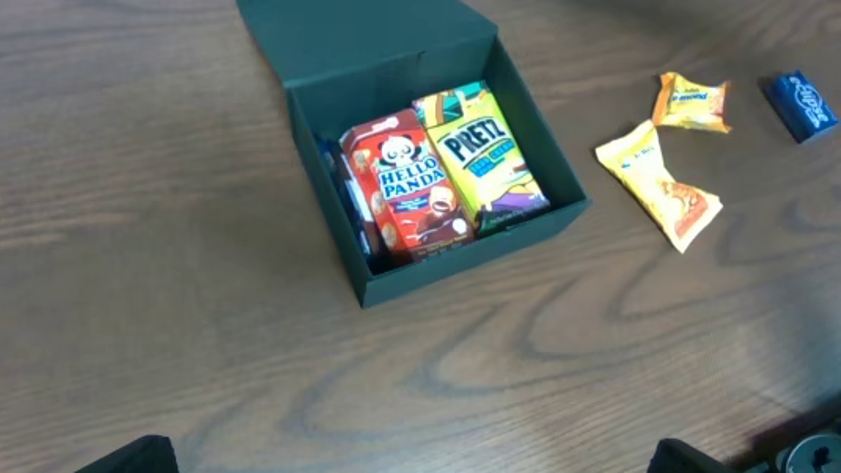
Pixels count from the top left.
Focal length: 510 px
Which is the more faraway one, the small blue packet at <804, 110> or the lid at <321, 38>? the small blue packet
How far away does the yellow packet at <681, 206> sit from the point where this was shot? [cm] The depth is 49.7 cm.
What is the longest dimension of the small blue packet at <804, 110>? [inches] 3.1 in or so.
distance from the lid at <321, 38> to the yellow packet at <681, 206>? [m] ~0.376 m
